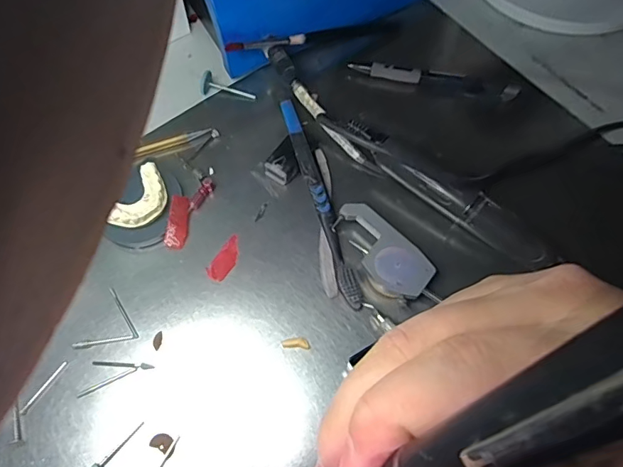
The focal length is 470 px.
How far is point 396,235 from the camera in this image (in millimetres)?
338

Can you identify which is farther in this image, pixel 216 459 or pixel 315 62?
pixel 315 62

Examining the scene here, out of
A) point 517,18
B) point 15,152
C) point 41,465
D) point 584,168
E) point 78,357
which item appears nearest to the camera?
point 41,465

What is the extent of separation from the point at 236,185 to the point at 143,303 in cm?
11.7

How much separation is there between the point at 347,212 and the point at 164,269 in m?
0.140

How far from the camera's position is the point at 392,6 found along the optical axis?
0.442 metres

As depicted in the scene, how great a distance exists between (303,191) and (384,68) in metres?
0.132

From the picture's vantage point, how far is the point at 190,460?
274mm

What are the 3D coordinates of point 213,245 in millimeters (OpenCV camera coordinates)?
(-74, 10, 341)

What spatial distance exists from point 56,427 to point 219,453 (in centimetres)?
10.9

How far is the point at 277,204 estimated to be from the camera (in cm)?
36.0

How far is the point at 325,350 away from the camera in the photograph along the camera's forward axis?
0.310 m

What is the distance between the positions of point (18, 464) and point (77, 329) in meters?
0.093

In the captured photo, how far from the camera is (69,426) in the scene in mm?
276

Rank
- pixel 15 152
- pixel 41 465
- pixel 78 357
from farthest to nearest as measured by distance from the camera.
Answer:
pixel 15 152, pixel 78 357, pixel 41 465

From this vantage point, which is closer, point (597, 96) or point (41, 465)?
point (41, 465)

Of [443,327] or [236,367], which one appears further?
[236,367]

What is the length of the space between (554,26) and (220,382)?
0.414 meters

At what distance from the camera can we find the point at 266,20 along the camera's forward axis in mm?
394

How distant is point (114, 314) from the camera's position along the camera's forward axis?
0.314 meters

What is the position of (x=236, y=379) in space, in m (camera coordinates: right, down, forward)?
(-0.051, 0.098, 0.299)

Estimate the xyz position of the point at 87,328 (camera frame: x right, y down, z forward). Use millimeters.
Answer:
(-159, 67, 307)

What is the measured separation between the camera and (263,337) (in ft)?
1.023
